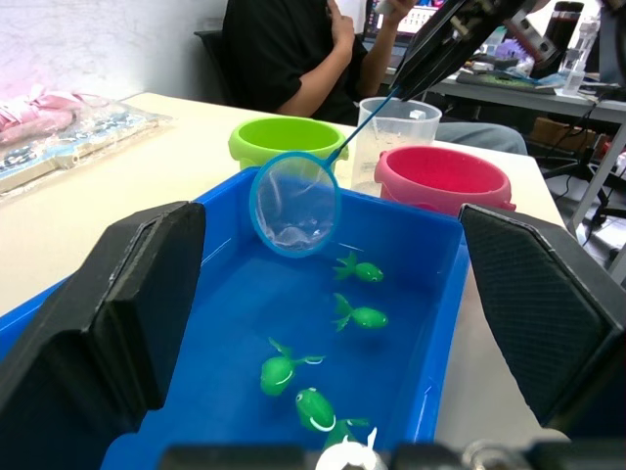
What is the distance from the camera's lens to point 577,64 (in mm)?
1108

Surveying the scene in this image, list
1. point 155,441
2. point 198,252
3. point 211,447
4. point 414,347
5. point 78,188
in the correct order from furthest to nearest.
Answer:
point 78,188 > point 414,347 > point 155,441 > point 198,252 > point 211,447

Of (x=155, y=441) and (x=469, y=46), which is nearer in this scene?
(x=155, y=441)

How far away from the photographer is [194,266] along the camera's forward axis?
0.088 m

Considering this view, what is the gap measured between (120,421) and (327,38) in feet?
3.960

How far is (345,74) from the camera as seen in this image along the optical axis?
3.794 ft

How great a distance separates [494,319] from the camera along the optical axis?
8.2 cm

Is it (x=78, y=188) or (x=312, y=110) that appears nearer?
(x=78, y=188)

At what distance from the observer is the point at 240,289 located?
0.290 m

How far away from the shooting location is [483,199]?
0.287 meters

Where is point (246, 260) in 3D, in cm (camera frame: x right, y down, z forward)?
(-5.1, 2.5, 31.8)

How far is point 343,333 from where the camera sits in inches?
9.96

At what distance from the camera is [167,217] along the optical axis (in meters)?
0.074

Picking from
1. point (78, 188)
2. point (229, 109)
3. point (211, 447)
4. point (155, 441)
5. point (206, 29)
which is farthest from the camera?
point (206, 29)

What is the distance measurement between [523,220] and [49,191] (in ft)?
1.615

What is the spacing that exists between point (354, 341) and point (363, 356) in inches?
0.55

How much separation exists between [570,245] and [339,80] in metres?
1.137

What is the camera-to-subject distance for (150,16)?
2.553 feet

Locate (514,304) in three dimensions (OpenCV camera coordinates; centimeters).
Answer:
(4.0, 1.4, 7.3)

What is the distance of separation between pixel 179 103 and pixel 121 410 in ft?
2.697

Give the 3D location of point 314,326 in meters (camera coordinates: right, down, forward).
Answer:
(0.004, 0.065, 0.258)

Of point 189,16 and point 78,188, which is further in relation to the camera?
point 189,16

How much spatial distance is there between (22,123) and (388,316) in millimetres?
540
